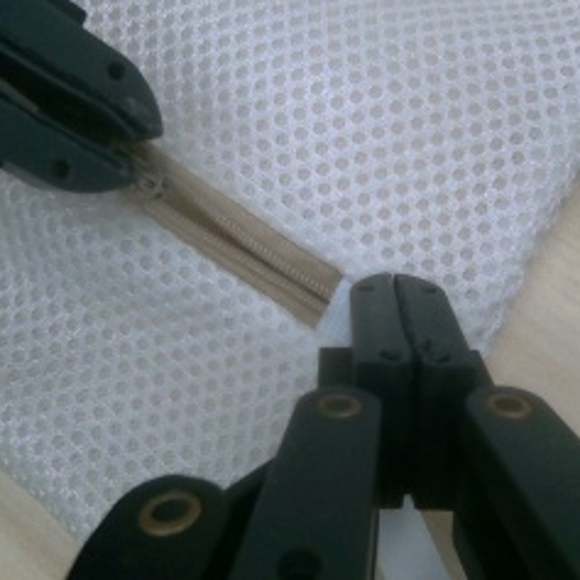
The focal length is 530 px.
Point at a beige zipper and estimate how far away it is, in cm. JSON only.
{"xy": [194, 211], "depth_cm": 12.3}
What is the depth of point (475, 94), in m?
0.120
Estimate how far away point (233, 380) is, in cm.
10.1
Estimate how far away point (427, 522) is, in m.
0.090
